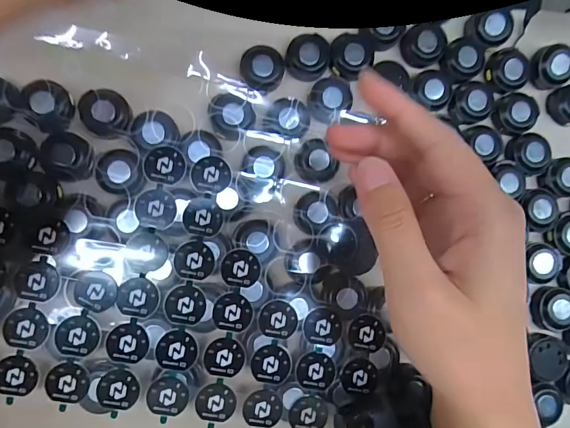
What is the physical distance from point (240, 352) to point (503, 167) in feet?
0.718

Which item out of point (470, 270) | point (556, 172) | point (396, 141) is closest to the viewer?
point (470, 270)

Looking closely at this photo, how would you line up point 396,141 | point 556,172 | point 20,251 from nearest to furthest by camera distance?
1. point 396,141
2. point 20,251
3. point 556,172

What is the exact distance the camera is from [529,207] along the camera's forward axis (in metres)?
0.275

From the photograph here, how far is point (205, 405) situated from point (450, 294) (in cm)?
16.4

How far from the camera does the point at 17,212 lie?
0.741 feet

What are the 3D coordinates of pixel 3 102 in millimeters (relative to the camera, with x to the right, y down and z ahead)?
(-168, -66, 227)

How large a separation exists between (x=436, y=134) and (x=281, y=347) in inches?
6.15

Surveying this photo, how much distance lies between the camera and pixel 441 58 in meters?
0.275

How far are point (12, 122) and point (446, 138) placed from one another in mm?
240

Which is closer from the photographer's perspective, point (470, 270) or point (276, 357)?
point (470, 270)

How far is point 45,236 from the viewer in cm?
22.6

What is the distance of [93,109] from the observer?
0.769 ft

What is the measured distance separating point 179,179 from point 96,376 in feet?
0.414

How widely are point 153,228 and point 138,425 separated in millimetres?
185

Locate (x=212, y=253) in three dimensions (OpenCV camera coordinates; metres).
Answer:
(-0.045, 0.024, 0.242)

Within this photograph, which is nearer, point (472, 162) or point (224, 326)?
point (472, 162)

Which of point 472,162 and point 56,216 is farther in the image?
point 56,216

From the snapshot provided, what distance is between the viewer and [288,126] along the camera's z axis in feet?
0.829

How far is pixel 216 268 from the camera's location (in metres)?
0.241

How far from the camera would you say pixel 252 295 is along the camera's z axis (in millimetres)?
243

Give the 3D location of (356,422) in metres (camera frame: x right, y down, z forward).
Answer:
(0.038, 0.113, 0.210)

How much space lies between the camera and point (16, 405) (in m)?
0.250
